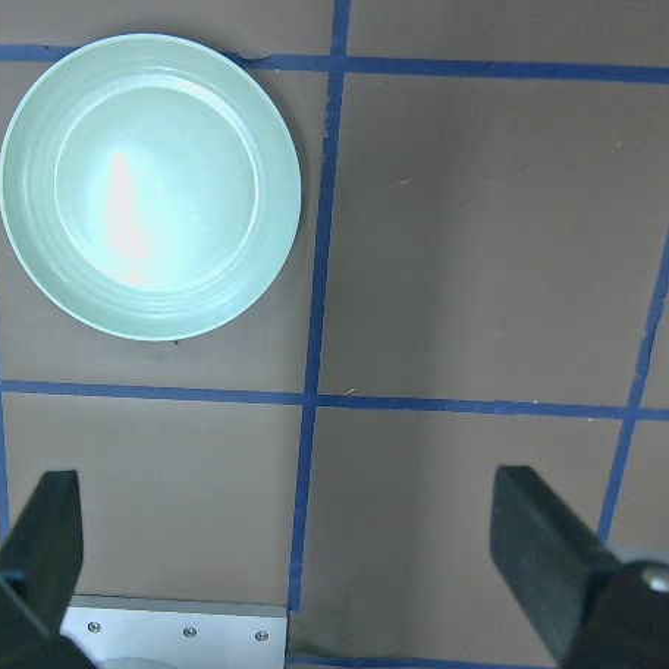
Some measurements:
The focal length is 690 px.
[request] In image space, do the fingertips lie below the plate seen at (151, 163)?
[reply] yes
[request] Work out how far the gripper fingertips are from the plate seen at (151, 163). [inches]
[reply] 13.2 in
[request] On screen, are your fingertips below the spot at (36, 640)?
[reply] no
